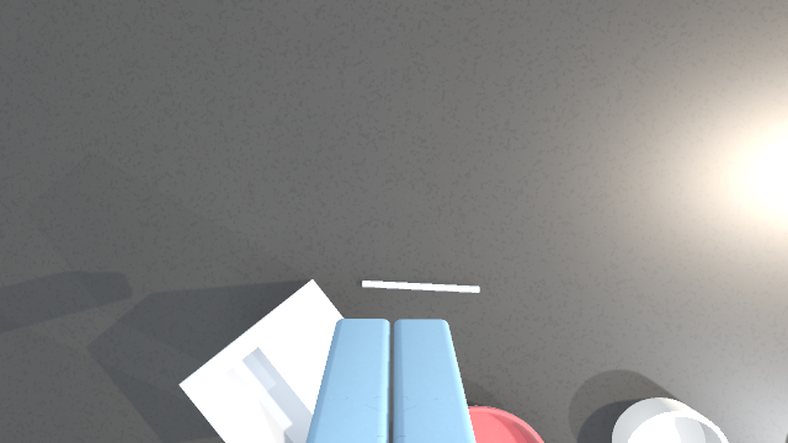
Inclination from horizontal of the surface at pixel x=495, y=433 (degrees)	0
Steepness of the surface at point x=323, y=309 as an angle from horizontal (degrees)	90
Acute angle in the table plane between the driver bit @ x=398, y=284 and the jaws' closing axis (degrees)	1
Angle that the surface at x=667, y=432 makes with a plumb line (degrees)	90
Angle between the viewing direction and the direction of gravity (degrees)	6
